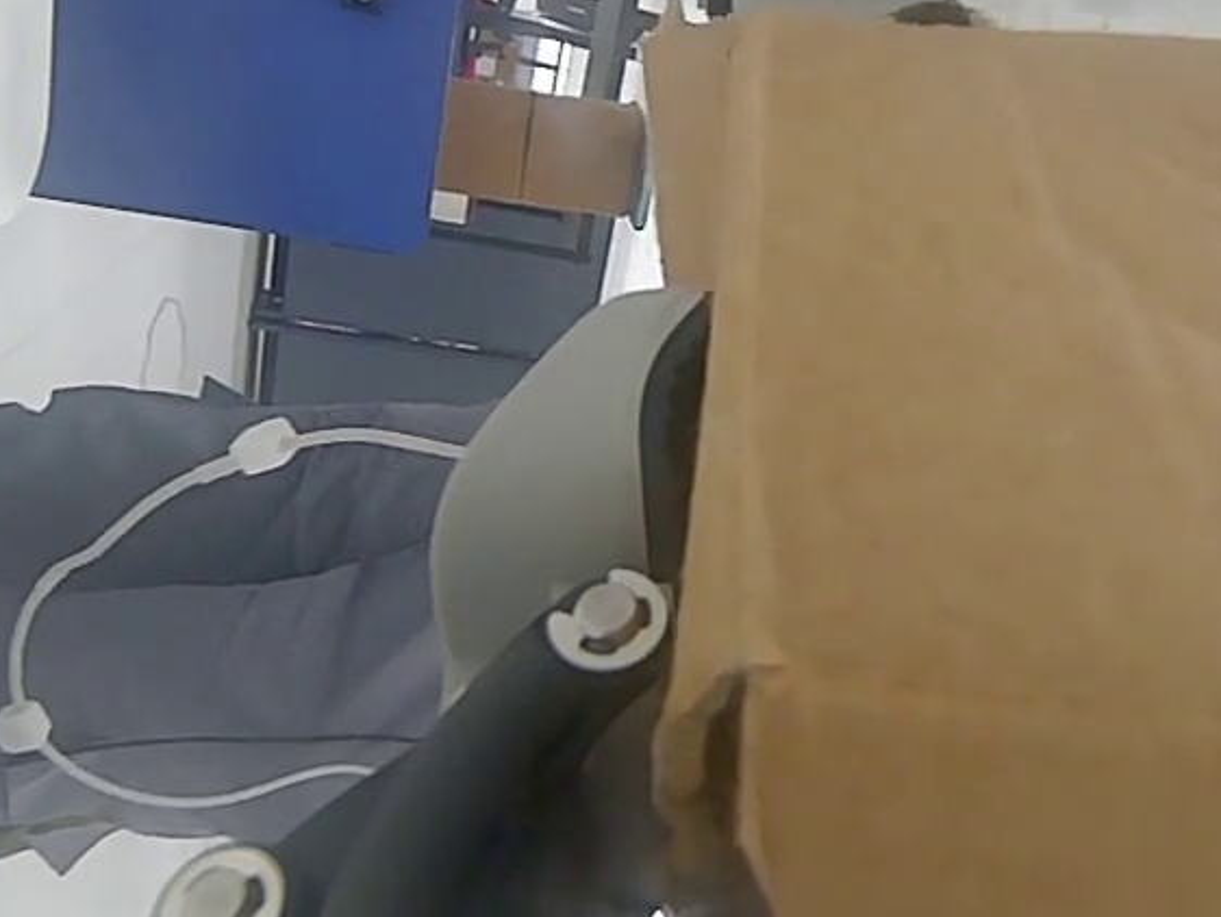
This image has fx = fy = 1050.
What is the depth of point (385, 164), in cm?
60.8
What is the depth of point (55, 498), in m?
0.919
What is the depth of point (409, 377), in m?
4.234
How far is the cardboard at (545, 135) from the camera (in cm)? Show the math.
Actual size: about 8.2 cm
Endpoints: (534, 206), (552, 94)
Apparent size = sqrt((552 - 534)^2 + (206 - 94)^2) = 113 px
Depth = focal length * actual size / apparent size = 1050 * 8.2 / 113 = 76.2 cm
